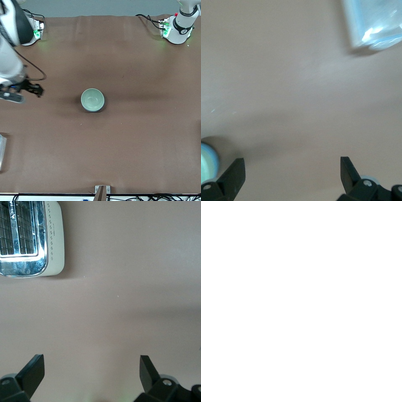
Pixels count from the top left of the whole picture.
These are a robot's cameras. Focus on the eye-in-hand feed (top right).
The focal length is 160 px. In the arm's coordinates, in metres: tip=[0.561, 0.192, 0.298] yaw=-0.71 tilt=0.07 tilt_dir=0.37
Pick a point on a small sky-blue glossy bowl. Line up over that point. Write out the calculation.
Small sky-blue glossy bowl: pixel (210, 152)
Where the gripper would land: (295, 115)
Gap right in the picture: about -0.223 m
Gap up in the picture: about -0.085 m
Picture right, in the arm's axes = (cos(yaw), sin(yaw)) = (cos(-0.71), sin(-0.71)) = (0.758, -0.652)
Picture up, in the arm's axes = (-sin(yaw), cos(yaw)) = (0.652, 0.758)
Move = gap right * picture right + gap up * picture up = -0.223 * (0.758, -0.652) + (-0.085) * (0.652, 0.758) = (-0.224, 0.081) m
New position = tip + move = (0.561, 0.192) + (-0.224, 0.081) = (0.337, 0.273) m
Distance to move = sqrt((-0.224)^2 + 0.081^2) = 0.238 m
Lined up already (within 0.02 m)? 0.238 >= 0.02, so no
